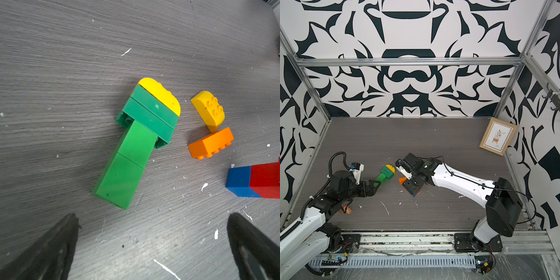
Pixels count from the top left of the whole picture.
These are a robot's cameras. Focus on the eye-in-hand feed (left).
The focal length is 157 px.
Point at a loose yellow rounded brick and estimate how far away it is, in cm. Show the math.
Location: (209, 109)
Edges: (199, 93), (220, 125)
Size in pixels = √((220 - 199)² + (125 - 93)²) = 38 px
Physical size ≈ 5.8 cm
Distance = focal length · physical size / size in pixels = 157 · 5.8 / 38 = 24.0 cm
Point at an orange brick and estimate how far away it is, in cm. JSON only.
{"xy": [210, 142], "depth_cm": 20.7}
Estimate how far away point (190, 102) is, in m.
0.256
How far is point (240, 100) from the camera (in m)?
0.328
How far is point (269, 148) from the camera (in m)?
0.329
